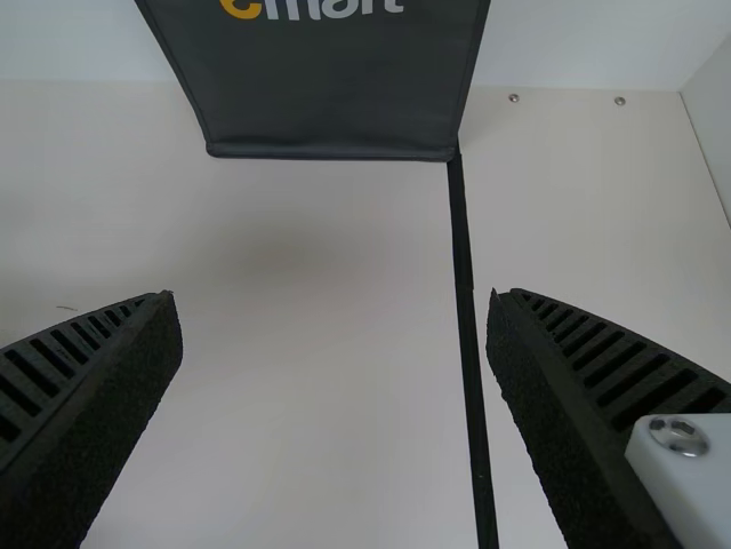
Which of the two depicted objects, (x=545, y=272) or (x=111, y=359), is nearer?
(x=111, y=359)

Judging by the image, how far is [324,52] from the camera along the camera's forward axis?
409mm

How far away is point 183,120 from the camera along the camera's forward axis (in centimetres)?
56.4

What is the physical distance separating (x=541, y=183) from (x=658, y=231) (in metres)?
0.139

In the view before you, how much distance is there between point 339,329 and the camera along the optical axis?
0.451m

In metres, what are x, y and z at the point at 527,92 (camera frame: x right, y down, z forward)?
(0.213, -0.240, 0.590)

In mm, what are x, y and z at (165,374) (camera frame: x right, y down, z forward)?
(-48, 24, 106)

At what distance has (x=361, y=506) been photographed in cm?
38.5

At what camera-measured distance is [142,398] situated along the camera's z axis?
0.094 m

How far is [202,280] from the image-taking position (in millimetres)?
472

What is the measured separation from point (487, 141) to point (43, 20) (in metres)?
0.541

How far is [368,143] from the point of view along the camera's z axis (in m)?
0.528

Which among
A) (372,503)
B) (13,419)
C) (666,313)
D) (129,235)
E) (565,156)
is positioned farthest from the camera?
(565,156)

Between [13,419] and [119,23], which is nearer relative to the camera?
[13,419]

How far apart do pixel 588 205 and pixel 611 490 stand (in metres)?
0.520

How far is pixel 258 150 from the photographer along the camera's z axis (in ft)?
1.744

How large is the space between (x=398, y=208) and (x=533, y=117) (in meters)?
0.227

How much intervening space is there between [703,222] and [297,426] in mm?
501

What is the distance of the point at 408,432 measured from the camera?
16.18 inches

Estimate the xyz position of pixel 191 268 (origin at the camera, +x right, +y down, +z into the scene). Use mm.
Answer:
(-187, -6, 478)

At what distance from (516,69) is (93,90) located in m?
0.552

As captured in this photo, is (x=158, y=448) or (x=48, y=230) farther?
(x=48, y=230)

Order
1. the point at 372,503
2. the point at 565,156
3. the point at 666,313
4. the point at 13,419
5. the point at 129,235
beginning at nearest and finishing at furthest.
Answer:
the point at 13,419
the point at 372,503
the point at 666,313
the point at 129,235
the point at 565,156
